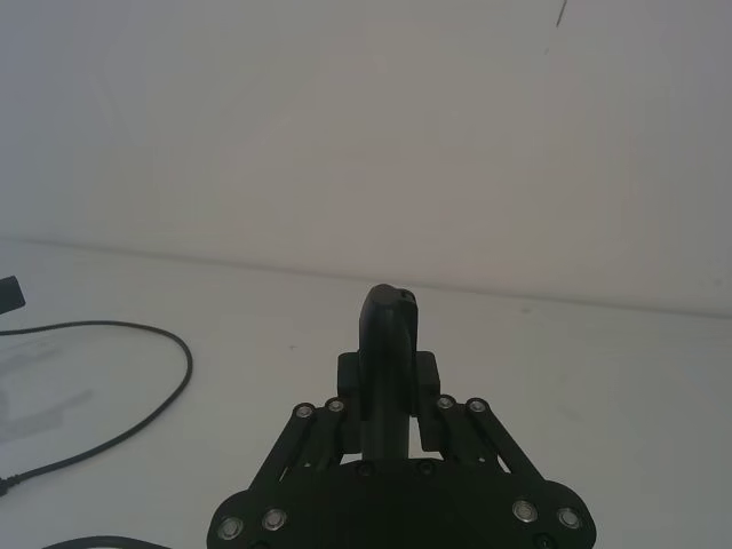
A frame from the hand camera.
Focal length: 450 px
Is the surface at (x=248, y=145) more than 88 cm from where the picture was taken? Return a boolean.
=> False
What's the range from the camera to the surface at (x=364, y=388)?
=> 15.1 cm.
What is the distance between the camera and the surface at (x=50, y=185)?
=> 58.8 cm.
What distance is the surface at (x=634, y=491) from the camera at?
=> 29.0 cm.
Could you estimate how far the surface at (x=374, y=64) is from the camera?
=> 45.6 cm.
